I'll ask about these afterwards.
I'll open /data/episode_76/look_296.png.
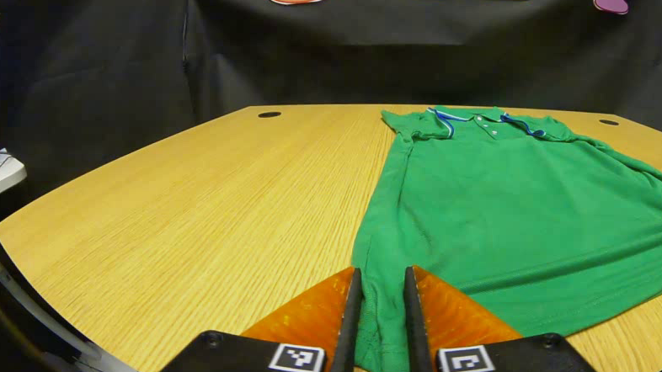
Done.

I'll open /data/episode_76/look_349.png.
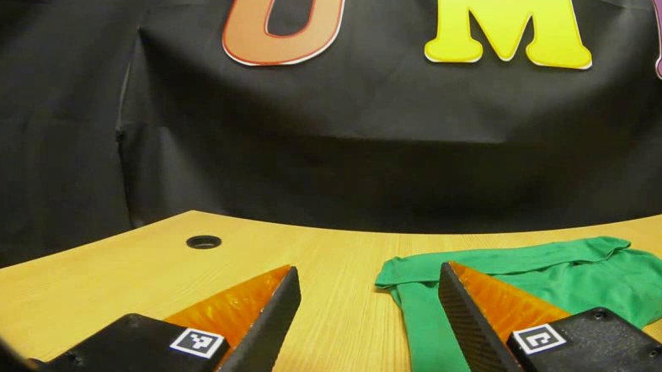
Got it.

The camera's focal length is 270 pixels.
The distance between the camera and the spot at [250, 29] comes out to 480 mm.
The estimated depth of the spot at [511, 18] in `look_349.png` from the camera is 336 mm.
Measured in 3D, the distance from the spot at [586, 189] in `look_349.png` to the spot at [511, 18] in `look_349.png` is 445 mm.
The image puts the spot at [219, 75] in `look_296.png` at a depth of 758 mm.
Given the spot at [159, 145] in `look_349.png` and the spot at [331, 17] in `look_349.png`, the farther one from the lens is the spot at [159, 145] in `look_349.png`.
